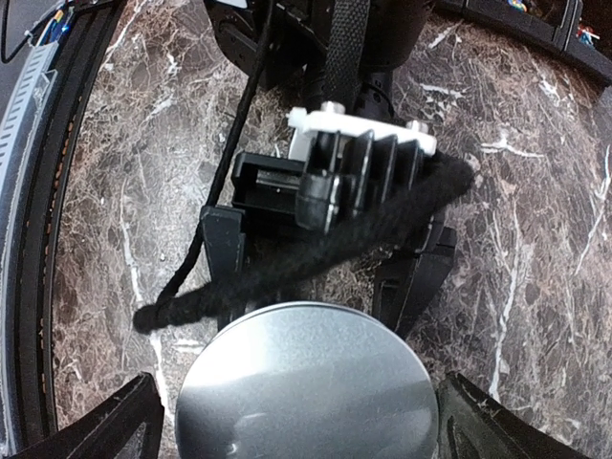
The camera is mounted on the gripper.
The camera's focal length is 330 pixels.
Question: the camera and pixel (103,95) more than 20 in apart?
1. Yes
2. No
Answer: 2. No

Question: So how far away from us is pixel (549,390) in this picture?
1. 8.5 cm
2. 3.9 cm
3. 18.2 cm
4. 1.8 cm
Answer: 3. 18.2 cm

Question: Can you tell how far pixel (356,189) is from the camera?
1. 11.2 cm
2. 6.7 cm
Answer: 2. 6.7 cm

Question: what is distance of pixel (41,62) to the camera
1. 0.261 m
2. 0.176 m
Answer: 1. 0.261 m

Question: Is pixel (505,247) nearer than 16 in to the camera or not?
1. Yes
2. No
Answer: 1. Yes

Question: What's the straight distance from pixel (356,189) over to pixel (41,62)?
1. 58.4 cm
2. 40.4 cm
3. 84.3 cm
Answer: 2. 40.4 cm

